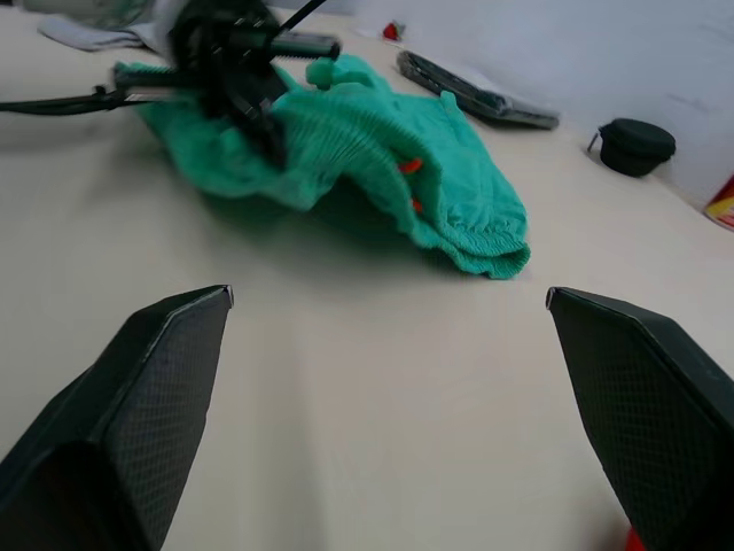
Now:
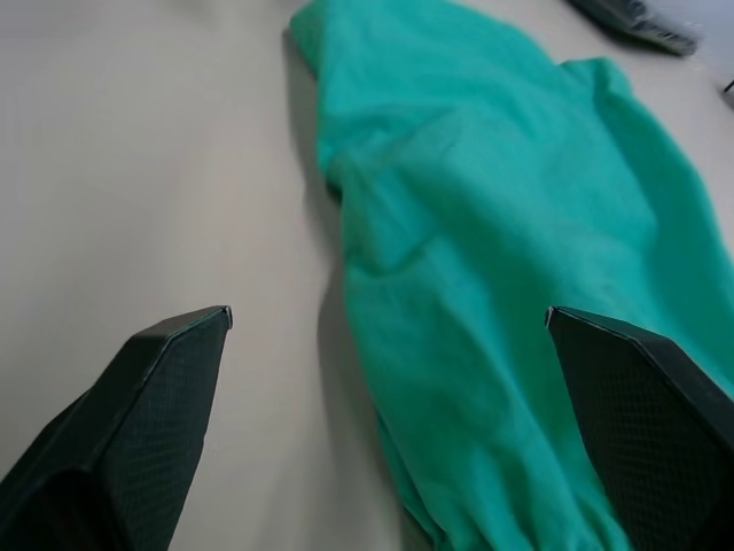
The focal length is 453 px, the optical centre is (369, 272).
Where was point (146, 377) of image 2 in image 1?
on the gripper
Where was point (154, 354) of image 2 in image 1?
on the gripper
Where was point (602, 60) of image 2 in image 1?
[476, 141]
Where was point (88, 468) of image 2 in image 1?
on the gripper
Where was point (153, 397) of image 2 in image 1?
on the gripper
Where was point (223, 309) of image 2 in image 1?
on the gripper
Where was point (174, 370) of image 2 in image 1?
on the gripper
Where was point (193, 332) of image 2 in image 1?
on the gripper
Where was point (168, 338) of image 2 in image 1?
on the gripper
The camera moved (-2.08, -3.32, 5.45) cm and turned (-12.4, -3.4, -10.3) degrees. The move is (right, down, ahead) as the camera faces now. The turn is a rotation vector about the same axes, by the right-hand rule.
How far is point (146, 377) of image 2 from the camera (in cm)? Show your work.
Match in image 1: it moves with the camera, so can't triangulate
Depth ~ 6.5 cm
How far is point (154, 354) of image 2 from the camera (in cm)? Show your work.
Match in image 1: it moves with the camera, so can't triangulate
Depth ~ 6.9 cm
